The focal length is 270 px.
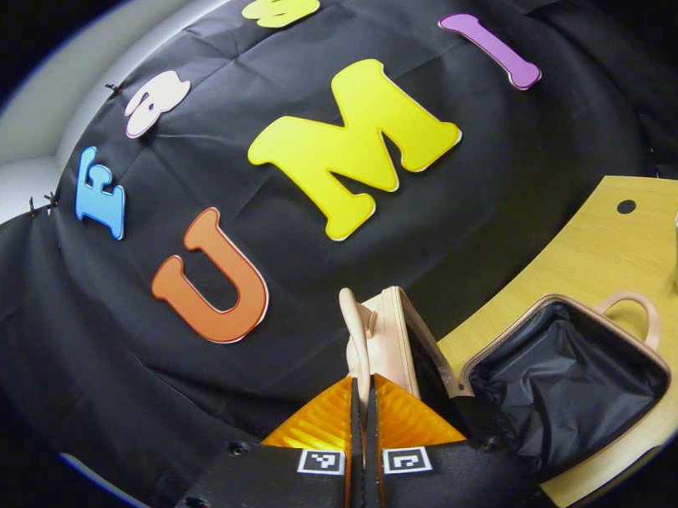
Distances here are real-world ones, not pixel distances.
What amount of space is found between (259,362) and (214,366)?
145 millimetres

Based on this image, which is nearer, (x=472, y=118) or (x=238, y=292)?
(x=472, y=118)

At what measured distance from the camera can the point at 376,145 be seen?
0.464 m

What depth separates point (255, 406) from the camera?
2.042 feet

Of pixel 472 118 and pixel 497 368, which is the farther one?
pixel 472 118

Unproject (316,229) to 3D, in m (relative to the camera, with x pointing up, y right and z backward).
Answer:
(0.055, -0.044, -0.512)

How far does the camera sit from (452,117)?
17.22 inches

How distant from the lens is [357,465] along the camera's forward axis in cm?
6.0

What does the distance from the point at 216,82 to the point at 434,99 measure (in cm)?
50.0

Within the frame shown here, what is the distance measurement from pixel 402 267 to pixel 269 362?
406mm

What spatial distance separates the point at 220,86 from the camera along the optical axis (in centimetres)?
46.1

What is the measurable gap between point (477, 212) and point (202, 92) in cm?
70.4

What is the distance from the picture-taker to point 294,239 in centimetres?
52.0

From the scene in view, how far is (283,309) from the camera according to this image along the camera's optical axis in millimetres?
555

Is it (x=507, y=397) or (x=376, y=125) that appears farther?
(x=376, y=125)

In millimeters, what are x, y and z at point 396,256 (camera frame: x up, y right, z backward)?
(-5, 111, -508)

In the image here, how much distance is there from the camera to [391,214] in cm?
49.2

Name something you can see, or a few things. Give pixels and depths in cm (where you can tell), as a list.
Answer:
- wooden table (609, 250)
- beige lid (393, 343)
- open suitcase (568, 377): 22.7 cm
